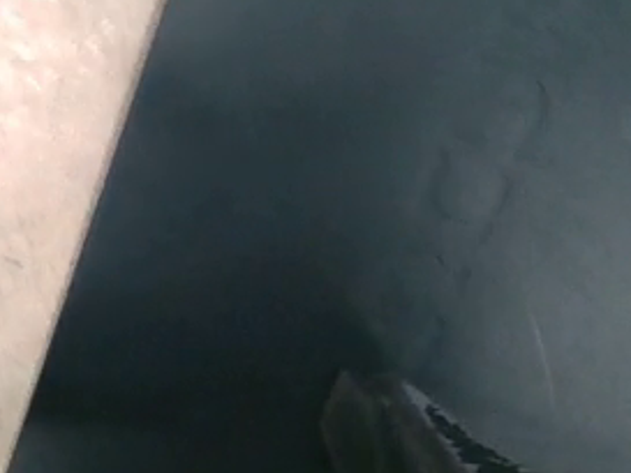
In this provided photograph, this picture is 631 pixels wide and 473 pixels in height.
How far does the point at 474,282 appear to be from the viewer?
14.7 cm

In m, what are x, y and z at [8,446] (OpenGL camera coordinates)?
(-0.057, -0.039, -0.180)

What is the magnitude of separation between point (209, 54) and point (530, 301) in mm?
59

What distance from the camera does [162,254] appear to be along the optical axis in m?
0.147

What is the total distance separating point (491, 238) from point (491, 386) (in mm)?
23

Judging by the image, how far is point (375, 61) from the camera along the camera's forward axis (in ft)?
0.459

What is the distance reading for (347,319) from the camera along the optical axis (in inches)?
5.83

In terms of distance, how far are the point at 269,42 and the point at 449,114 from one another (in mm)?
27

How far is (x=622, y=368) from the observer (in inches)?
5.86

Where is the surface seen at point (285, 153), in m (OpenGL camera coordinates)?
(-0.005, 0.012, -0.143)

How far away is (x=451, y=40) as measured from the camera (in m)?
0.139

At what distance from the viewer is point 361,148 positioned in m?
0.143

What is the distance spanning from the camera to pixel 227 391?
0.495 feet

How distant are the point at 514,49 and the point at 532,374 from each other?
1.87 inches

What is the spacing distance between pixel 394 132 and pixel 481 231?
0.019 metres

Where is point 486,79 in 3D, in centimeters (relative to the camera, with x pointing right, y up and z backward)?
(2.3, 2.2, -14.0)

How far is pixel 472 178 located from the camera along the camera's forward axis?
14.3 centimetres

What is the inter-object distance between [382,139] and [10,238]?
0.070 meters
